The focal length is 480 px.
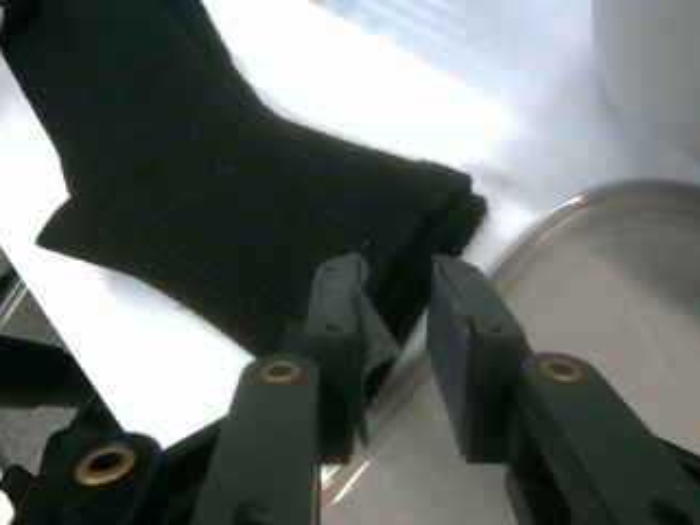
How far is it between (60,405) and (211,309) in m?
0.377

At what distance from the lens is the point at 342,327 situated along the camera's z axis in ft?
0.251

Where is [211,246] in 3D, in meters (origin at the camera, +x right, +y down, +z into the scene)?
(-0.048, -0.006, 0.164)

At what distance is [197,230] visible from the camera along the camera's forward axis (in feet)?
0.550

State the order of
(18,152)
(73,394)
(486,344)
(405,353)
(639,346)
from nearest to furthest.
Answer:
1. (486,344)
2. (639,346)
3. (405,353)
4. (18,152)
5. (73,394)

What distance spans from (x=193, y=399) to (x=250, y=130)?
0.321 ft

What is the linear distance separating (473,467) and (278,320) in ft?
0.220

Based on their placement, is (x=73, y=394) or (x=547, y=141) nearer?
(x=547, y=141)

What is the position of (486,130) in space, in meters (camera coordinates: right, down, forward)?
(0.041, -0.040, 0.142)

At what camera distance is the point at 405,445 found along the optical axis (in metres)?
0.131

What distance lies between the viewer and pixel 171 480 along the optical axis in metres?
0.060

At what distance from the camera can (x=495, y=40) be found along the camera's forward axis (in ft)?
0.480

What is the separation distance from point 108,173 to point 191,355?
86mm

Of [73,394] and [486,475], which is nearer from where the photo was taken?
[486,475]

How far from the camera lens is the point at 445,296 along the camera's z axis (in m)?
0.088

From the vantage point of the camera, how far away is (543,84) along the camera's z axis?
138 millimetres

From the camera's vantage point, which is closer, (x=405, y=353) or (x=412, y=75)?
(x=405, y=353)

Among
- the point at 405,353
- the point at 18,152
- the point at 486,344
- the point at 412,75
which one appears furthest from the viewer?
the point at 18,152

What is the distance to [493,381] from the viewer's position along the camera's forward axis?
2.91 inches

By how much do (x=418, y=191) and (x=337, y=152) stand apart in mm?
34

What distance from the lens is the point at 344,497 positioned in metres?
0.135

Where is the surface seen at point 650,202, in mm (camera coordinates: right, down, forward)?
(76, -15, 119)

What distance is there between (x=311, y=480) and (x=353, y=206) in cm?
10.4
